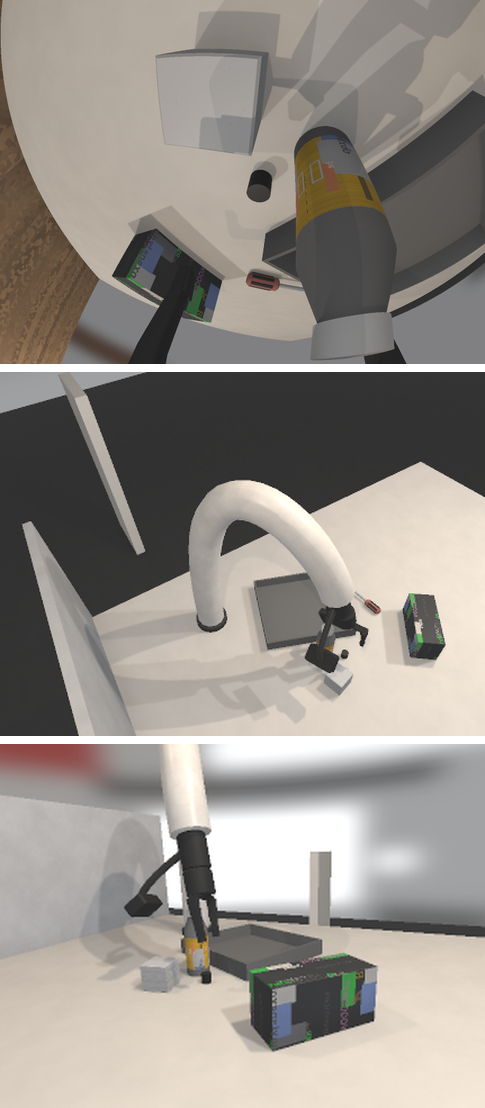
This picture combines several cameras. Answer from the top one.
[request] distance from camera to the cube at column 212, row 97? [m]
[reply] about 0.082 m
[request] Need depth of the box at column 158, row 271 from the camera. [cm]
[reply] about 22.8 cm
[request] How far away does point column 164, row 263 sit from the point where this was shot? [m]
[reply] about 0.240 m
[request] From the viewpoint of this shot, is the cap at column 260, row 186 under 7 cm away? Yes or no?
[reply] no
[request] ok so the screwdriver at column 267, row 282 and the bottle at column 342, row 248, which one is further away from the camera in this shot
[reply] the screwdriver
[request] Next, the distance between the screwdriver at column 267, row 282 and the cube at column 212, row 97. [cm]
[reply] about 26.0 cm
